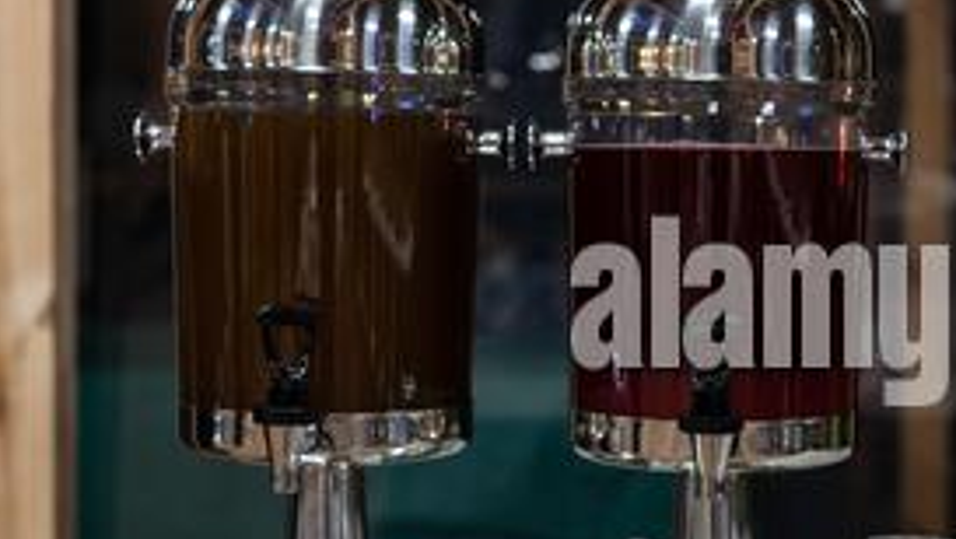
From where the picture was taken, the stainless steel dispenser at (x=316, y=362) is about 2.0 meters away.
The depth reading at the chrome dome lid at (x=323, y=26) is 2.0 meters.
